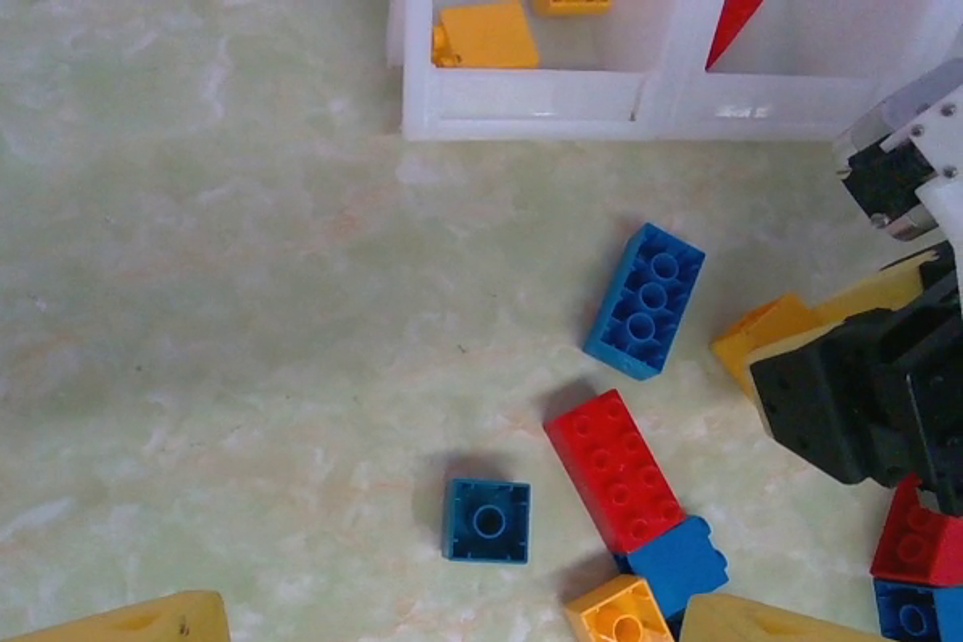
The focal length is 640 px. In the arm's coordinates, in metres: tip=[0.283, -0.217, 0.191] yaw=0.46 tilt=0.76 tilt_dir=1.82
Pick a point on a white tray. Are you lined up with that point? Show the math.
White tray: pixel (528, 110)
Going straight down, the gripper lands at: (372, 551)
Error right in the image ≈ 0.057 m
Error up in the image ≈ 0.186 m
Image right, in the arm's axes = (cos(yaw), sin(yaw)) = (cos(0.46), sin(0.46)) = (0.896, 0.444)
Image up, in the arm's axes = (-sin(yaw), cos(yaw)) = (-0.444, 0.896)
Move = error right · image right + error up · image up = 0.057 · (0.896, 0.444) + 0.186 · (-0.444, 0.896) = (-0.032, 0.192) m
Target = tip + move = (0.283, -0.217) + (-0.032, 0.192) = (0.251, -0.025) m
Length of the move = √((-0.032)² + 0.192²) = 0.195 m
Lined up (within 0.02 m)? 0.195 ≥ 0.02, so no
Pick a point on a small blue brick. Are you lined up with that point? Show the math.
Small blue brick: pixel (487, 520)
Going straight down, the gripper lands at: (372, 551)
Error right in the image ≈ 0.045 m
Error up in the image ≈ 0.014 m
Image right, in the arm's axes = (cos(yaw), sin(yaw)) = (cos(0.46), sin(0.46)) = (0.896, 0.444)
Image up, in the arm's axes = (-sin(yaw), cos(yaw)) = (-0.444, 0.896)
Move = error right · image right + error up · image up = 0.045 · (0.896, 0.444) + 0.014 · (-0.444, 0.896) = (0.034, 0.033) m
Target = tip + move = (0.283, -0.217) + (0.034, 0.033) = (0.317, -0.184) m
Length of the move = √(0.034² + 0.033²) = 0.047 m
Lined up (within 0.02 m)? 0.047 ≥ 0.02, so no
